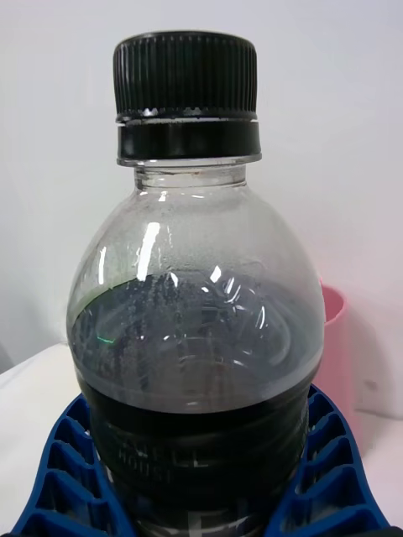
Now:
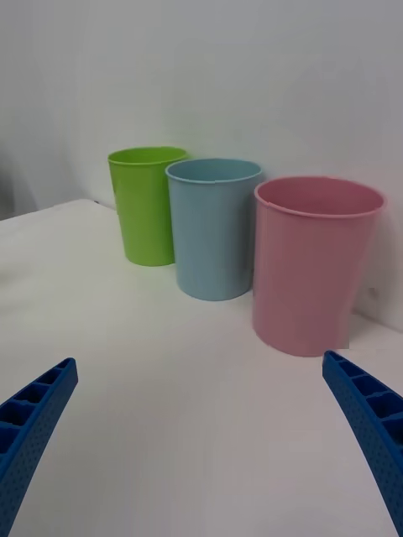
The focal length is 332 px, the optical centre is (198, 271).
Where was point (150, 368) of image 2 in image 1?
out of view
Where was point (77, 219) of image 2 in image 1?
[52, 370]
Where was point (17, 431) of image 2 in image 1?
on the gripper
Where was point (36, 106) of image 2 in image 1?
out of view
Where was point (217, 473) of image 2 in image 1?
out of view
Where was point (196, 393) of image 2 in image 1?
out of view
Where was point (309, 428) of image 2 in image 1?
out of view
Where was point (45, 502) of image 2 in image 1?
out of view
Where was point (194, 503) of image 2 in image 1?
out of view
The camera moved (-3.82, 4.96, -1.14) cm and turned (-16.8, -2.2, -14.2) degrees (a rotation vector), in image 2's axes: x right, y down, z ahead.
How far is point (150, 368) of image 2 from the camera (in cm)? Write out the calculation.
In image 1: out of view, so can't triangulate
Depth: about 46.9 cm
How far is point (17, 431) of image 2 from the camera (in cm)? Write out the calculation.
In image 1: it moves with the camera, so can't triangulate
Depth: about 9.6 cm
